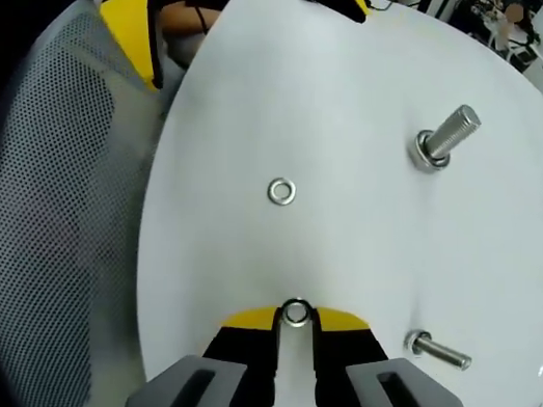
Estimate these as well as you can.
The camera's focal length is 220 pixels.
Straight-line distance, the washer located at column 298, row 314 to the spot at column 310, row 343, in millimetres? 24 millimetres.
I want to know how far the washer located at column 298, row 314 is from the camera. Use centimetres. 12.2 centimetres.
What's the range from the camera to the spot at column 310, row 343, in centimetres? 12.0 centimetres.
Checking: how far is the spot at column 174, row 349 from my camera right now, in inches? 4.9 inches.
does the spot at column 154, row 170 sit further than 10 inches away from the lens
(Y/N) N.
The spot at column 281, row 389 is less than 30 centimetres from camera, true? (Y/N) Y.
